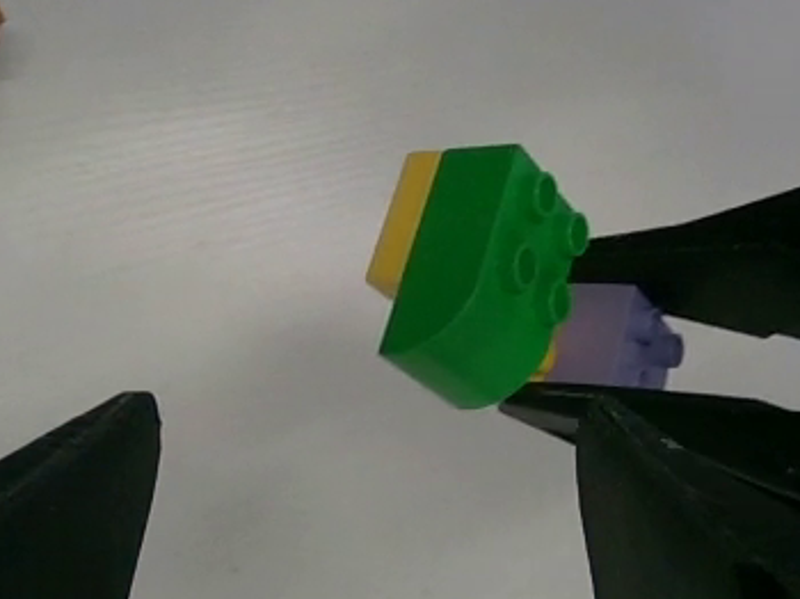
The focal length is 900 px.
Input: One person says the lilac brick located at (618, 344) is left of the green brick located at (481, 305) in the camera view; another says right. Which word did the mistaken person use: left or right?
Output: left
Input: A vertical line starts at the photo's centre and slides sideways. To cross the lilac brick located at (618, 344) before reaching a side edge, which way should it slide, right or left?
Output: right
